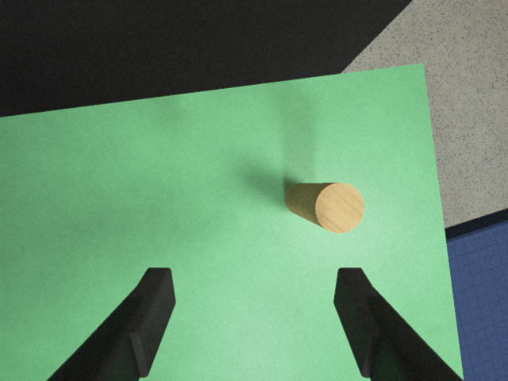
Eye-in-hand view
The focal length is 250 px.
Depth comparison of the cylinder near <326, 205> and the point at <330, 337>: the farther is the point at <330, 337>.
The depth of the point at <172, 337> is 0.213 metres.
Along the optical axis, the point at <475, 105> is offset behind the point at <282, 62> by 0.632 metres.
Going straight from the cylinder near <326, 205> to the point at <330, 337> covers 0.157 metres.
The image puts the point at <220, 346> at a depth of 0.217 metres.
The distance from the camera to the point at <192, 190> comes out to 0.211 metres.
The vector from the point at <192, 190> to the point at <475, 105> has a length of 1.604 metres.
